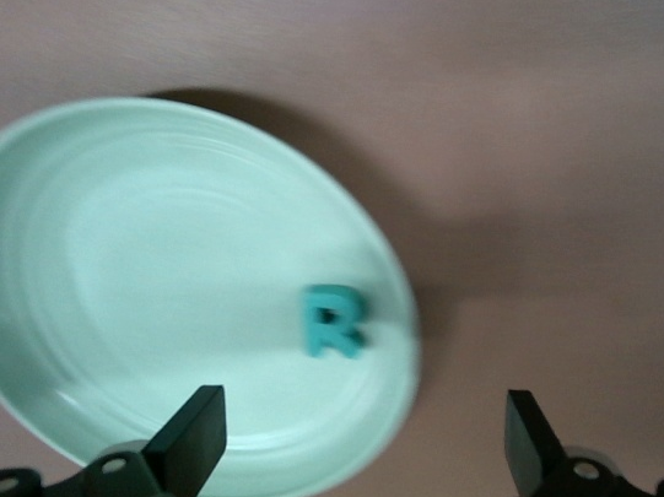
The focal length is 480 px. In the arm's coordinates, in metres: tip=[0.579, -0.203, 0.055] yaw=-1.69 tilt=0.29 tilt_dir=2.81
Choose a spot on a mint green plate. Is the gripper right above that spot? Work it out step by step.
Mint green plate: at (111, 253)
Going straight down, the gripper lands at: (379, 334)
Gap right in the picture ~ -0.121 m
Gap up in the picture ~ 0.036 m
Picture right, in the arm's axes = (cos(yaw), sin(yaw)) = (cos(-1.69), sin(-1.69)) = (-0.119, -0.993)
Picture up, in the arm's axes = (-sin(yaw), cos(yaw)) = (0.993, -0.119)
Move = gap right * picture right + gap up * picture up = -0.121 * (-0.119, -0.993) + 0.036 * (0.993, -0.119) = (0.050, 0.116) m
New position = tip + move = (0.579, -0.203) + (0.050, 0.116) = (0.629, -0.087) m
Length of the move = sqrt(0.050**2 + 0.116**2) = 0.126 m
Lined up (within 0.02 m)? 0.126 >= 0.02, so no
